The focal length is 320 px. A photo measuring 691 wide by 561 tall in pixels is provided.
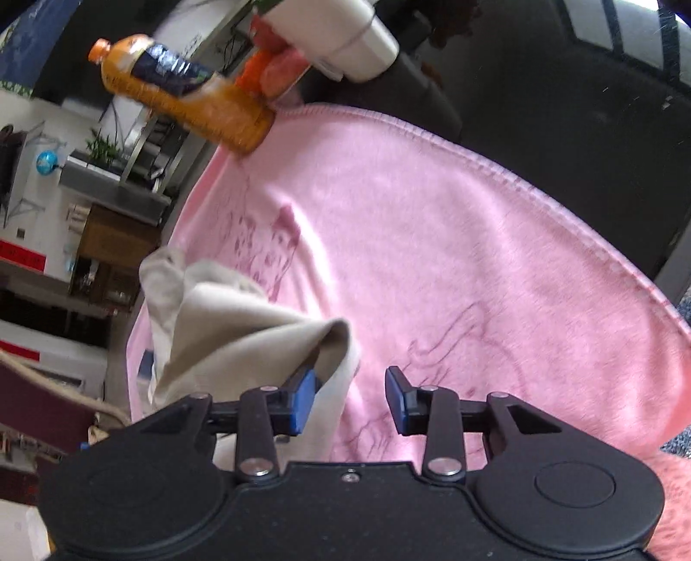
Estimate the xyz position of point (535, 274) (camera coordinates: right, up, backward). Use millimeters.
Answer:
(90, 12, -141)

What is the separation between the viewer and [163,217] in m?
2.109

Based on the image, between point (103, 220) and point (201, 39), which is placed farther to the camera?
point (103, 220)

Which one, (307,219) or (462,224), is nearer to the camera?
(462,224)

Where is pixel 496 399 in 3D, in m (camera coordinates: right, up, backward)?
(0.043, -0.030, -0.086)

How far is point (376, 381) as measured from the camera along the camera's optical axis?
18.5 centimetres

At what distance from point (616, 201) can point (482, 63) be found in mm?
159

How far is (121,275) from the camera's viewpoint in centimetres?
207.0

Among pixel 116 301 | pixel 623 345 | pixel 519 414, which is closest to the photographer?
pixel 519 414

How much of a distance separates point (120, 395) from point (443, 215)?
304.2 cm

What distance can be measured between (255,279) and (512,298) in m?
0.231

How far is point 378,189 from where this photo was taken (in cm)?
22.5

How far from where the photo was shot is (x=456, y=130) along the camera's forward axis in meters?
0.193

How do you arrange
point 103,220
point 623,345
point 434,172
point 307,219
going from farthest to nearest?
1. point 103,220
2. point 307,219
3. point 434,172
4. point 623,345

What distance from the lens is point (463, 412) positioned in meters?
0.088

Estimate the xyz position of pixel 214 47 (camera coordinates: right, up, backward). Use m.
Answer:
(-0.939, 1.722, -1.554)

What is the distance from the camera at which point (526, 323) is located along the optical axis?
0.453 ft

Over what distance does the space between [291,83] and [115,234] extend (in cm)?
224.2

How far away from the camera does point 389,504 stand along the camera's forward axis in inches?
1.88

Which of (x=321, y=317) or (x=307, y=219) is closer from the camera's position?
(x=321, y=317)

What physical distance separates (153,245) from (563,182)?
99.43 inches

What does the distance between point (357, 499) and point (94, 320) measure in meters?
4.332

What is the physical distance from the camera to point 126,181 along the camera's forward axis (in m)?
1.761
